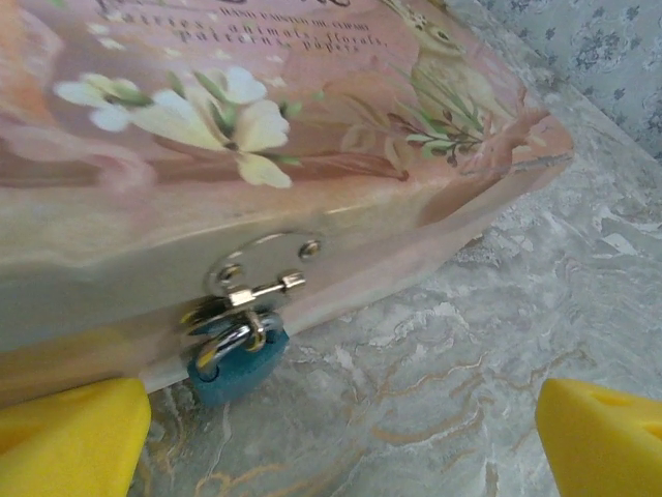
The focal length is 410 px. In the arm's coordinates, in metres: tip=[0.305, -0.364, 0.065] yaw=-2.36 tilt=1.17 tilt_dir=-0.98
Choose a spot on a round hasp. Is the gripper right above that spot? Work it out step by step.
Round hasp: pixel (264, 269)
Spot straight below the gripper: (280, 447)
Error right in the image ≈ -0.027 m
Error up in the image ≈ 0.011 m
Image right, in the arm's axes = (cos(yaw), sin(yaw)) = (cos(-2.36), sin(-2.36)) = (-0.710, -0.704)
Image up, in the arm's axes = (-sin(yaw), cos(yaw)) = (0.704, -0.710)
Move = error right · image right + error up · image up = -0.027 · (-0.710, -0.704) + 0.011 · (0.704, -0.710) = (0.027, 0.011) m
Goal = tip + move = (0.305, -0.364) + (0.027, 0.011) = (0.332, -0.353) m
Distance to move = √(0.027² + 0.011²) = 0.029 m
Lined up (within 0.02 m)? 0.029 ≥ 0.02, so no
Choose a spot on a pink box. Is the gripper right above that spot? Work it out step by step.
Pink box: pixel (259, 114)
Spot straight below the gripper: (280, 447)
Error right in the image ≈ -0.035 m
Error up in the image ≈ 0.035 m
Image right, in the arm's axes = (cos(yaw), sin(yaw)) = (cos(-2.36), sin(-2.36)) = (-0.710, -0.704)
Image up, in the arm's axes = (-sin(yaw), cos(yaw)) = (0.704, -0.710)
Move = error right · image right + error up · image up = -0.035 · (-0.710, -0.704) + 0.035 · (0.704, -0.710) = (0.049, 0.000) m
Goal = tip + move = (0.305, -0.364) + (0.049, 0.000) = (0.354, -0.364) m
Distance to move = √(0.049² + 0.000²) = 0.049 m
Lined up (within 0.02 m)? 0.049 ≥ 0.02, so no
